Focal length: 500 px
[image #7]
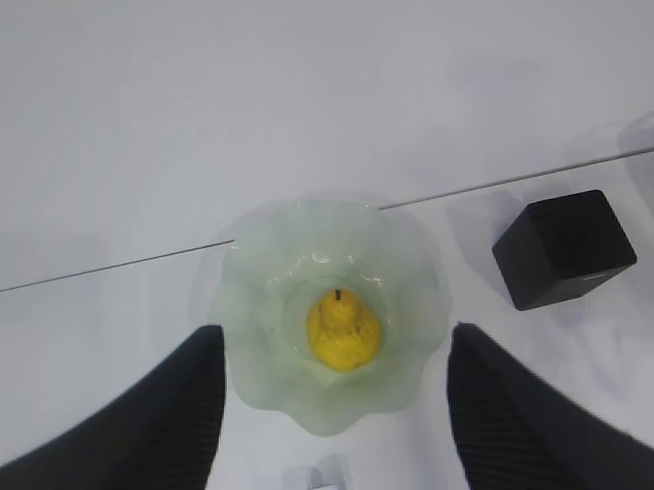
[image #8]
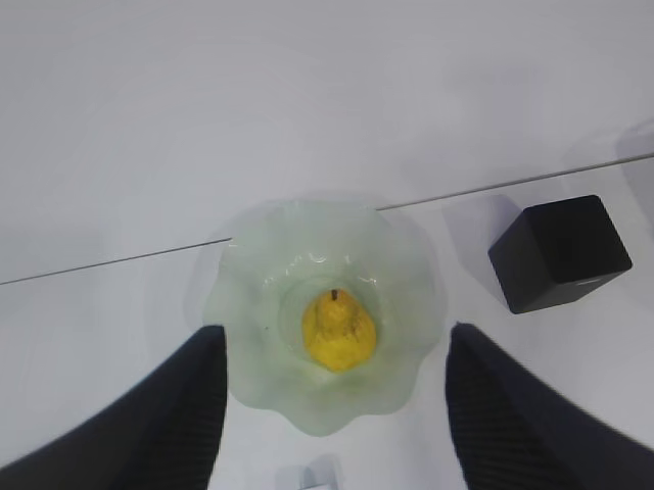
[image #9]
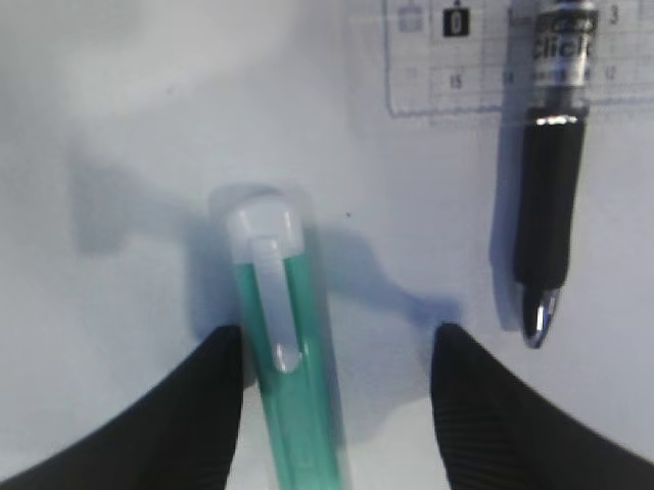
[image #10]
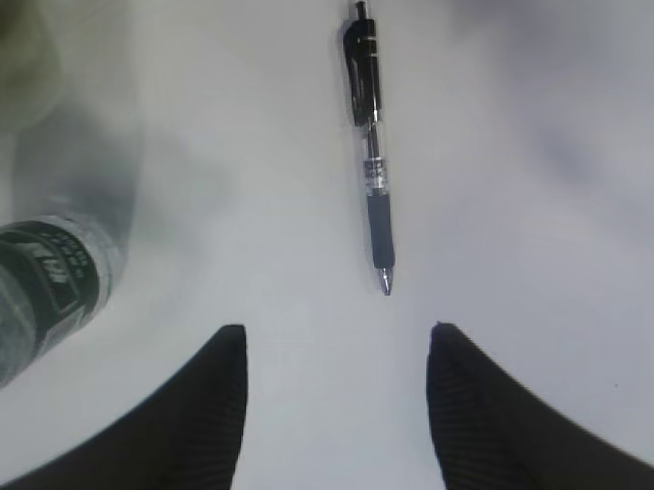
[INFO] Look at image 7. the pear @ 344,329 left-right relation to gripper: Right
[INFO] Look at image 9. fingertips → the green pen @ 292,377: 1.2 cm
